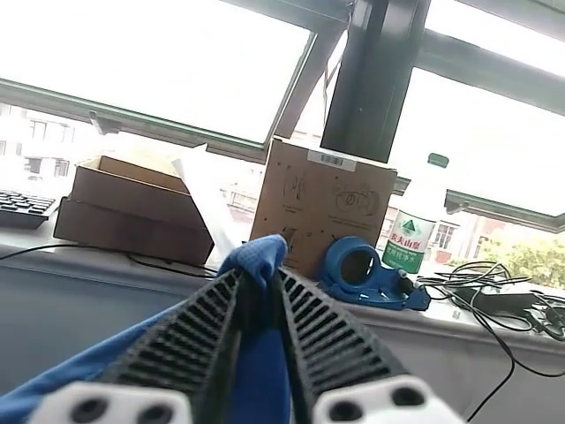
Operator: depth of the point at column 361, row 302
Measure in centimeters. Just the number.
Robot: 56.3
Operator: Work out how far the point at column 337, row 175 is from the camera's viewpoint. Measure in centimeters. Just the number.
Robot: 56.3
Operator: Which is closer to where the photo was taken from, the point at column 347, row 189 or the point at column 77, row 37?
Robot: point at column 347, row 189
Operator: I want to know how far the point at column 522, row 84 is from the camera. Measure in centimeters. Just the number.
Robot: 72.6
Operator: From this vantage point, how far off is the point at column 135, row 16 (centimeters)? Just the number.
Robot: 71.7
Operator: Estimate the camera's range to the point at column 265, row 87. Measure in centimeters. Just the number.
Robot: 79.0
Operator: If I drew a straight line from the point at column 522, row 84 to the point at column 265, row 87, how long would it be (centimeters)? Just the number.
Robot: 47.6
